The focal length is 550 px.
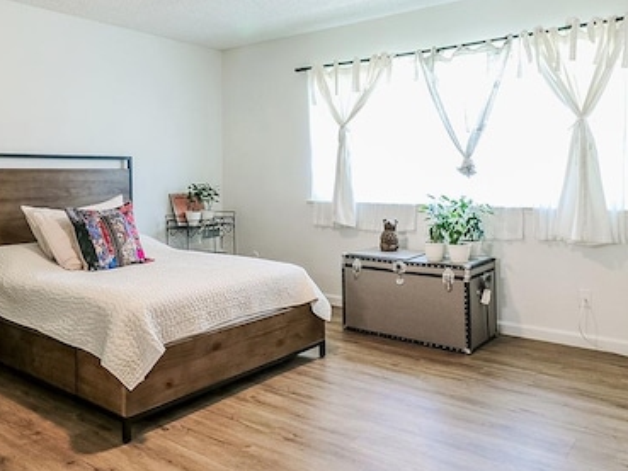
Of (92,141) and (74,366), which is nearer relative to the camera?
(74,366)

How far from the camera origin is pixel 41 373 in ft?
9.33

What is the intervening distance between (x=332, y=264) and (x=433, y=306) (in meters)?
1.32

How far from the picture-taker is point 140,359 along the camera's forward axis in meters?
2.43

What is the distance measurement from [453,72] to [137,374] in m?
3.29

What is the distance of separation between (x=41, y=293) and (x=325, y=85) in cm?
306

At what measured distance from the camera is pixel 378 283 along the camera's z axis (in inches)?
166

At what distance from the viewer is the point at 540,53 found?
12.9 ft

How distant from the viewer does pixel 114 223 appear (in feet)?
11.7

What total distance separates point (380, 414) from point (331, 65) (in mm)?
3160

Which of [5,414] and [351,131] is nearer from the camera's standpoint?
[5,414]

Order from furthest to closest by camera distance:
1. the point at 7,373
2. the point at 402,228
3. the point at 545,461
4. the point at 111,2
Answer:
1. the point at 402,228
2. the point at 111,2
3. the point at 7,373
4. the point at 545,461

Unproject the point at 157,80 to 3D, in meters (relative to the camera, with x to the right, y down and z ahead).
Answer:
(-1.47, -1.45, 4.96)

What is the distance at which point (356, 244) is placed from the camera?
494cm

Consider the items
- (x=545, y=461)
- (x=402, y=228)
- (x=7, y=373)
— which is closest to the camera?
(x=545, y=461)

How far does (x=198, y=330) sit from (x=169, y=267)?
29.2 inches

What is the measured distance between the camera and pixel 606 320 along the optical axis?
3.95 metres

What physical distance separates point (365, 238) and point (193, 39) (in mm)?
2507

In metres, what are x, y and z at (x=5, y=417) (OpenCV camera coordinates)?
(-1.55, 0.91, 2.64)

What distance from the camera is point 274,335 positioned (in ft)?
10.9

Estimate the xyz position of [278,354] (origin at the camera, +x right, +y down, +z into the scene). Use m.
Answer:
(-0.23, 0.72, 3.36)

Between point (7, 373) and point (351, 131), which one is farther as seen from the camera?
point (351, 131)

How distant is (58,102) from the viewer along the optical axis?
13.6 ft
